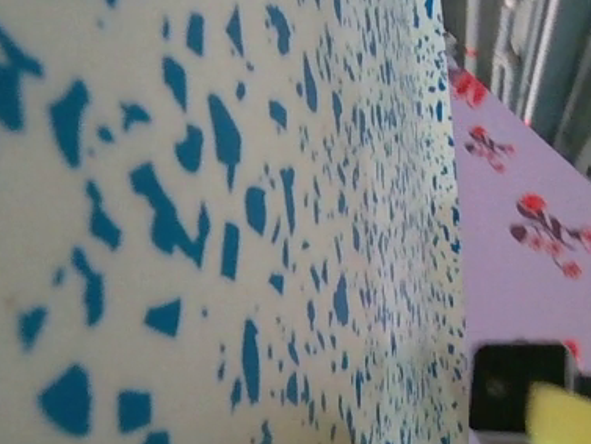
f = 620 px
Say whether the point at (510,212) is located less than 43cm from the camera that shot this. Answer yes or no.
No
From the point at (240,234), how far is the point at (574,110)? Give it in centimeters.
405.8
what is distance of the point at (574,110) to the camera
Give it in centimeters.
369.4
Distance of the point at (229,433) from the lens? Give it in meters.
0.062
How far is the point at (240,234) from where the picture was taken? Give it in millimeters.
68
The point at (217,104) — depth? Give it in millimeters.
66
